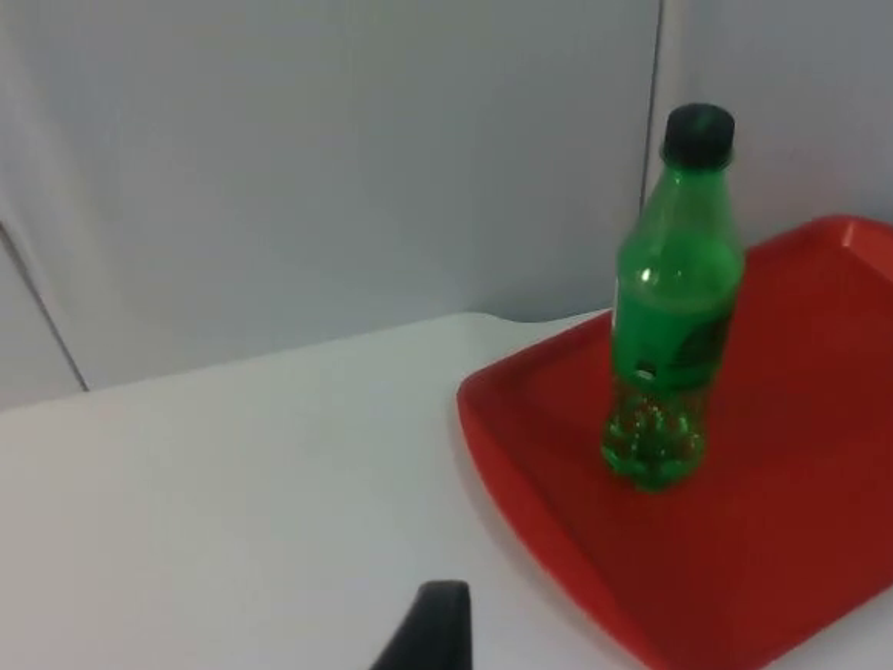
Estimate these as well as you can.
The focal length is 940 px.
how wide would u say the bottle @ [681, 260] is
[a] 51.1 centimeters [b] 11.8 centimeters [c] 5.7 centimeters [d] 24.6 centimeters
[c] 5.7 centimeters
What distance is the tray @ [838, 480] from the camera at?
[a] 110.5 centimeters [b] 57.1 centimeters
[b] 57.1 centimeters
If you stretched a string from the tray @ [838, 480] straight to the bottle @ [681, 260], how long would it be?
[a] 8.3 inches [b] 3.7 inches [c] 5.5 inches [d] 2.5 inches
[a] 8.3 inches
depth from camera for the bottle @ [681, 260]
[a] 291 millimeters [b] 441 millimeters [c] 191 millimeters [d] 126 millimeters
[b] 441 millimeters
